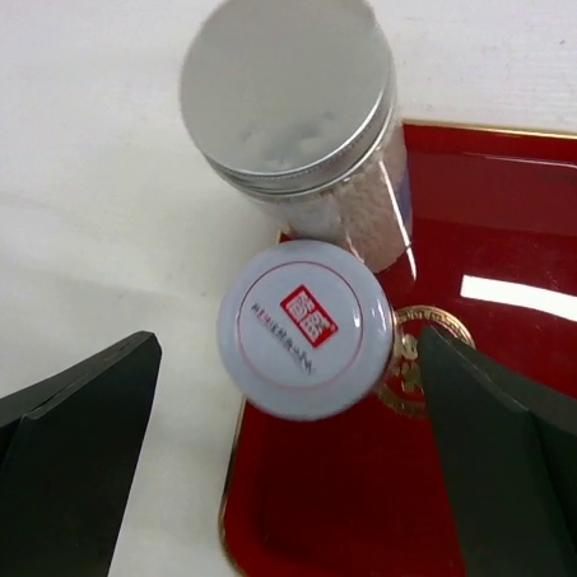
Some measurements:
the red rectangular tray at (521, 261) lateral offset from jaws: right: 11.5 centimeters
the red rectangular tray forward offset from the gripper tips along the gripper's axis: 8.5 centimeters
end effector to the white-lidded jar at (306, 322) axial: 1.7 centimeters
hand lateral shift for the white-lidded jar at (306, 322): right: 0.6 centimeters
